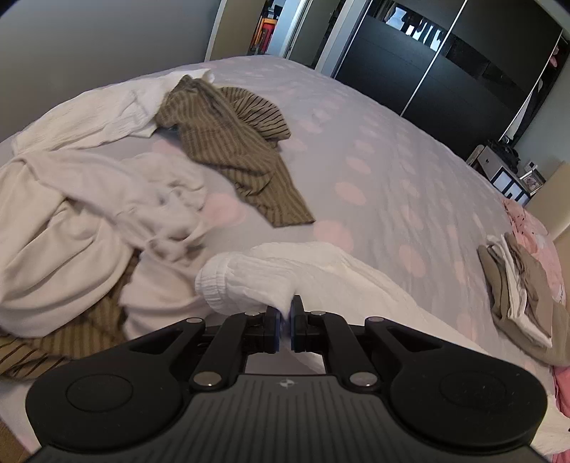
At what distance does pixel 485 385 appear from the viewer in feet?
0.148

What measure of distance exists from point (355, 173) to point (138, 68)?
5.201 feet

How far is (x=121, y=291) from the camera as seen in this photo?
22.6 centimetres

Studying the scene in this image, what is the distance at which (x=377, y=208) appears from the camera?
54.6 centimetres

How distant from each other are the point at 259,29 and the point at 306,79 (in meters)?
3.135

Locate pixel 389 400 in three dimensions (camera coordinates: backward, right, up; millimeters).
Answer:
(-50, 24, -38)

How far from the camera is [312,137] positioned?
66.0cm

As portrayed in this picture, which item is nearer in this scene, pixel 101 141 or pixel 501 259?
pixel 101 141

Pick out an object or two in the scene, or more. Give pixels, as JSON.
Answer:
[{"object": "white crinkled garment", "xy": [271, 281]}]

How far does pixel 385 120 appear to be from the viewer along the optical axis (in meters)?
1.102

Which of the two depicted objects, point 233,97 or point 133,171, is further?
point 233,97

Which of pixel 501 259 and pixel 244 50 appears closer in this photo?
pixel 501 259

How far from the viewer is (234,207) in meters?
0.395

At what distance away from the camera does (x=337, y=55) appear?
1961 millimetres

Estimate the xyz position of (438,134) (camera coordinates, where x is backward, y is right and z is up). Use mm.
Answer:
(-2026, 1382, 931)

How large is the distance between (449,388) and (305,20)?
4156 mm

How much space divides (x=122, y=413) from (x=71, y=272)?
0.727 ft

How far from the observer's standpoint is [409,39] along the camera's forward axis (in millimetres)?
1646
